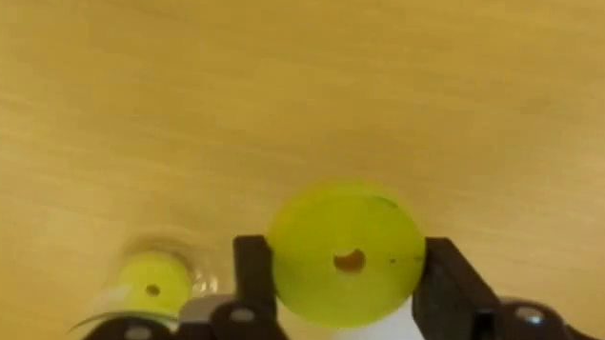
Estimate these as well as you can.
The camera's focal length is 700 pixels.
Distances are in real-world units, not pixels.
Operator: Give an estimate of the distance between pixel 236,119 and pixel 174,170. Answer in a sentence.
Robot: Going straight from pixel 236,119 to pixel 174,170 covers 3.9 cm.
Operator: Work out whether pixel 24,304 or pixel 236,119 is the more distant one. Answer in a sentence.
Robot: Of pixel 24,304 and pixel 236,119, the one sitting further away is pixel 24,304.
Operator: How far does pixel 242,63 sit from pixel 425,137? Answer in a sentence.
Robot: From pixel 425,137 to pixel 242,63 it is 8.4 cm.
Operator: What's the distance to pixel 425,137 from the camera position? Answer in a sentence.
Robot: From the lens, pixel 425,137 is about 30.7 cm away.
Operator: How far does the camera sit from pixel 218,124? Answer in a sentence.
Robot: Looking through the camera, pixel 218,124 is about 30.7 cm away.
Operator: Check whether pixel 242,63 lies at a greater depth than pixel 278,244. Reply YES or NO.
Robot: YES
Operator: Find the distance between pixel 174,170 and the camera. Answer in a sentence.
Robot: Seen from the camera, pixel 174,170 lies at a depth of 31.9 cm.
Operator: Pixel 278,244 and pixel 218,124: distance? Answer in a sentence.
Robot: The 3D distance between pixel 278,244 and pixel 218,124 comes to 15.4 cm.
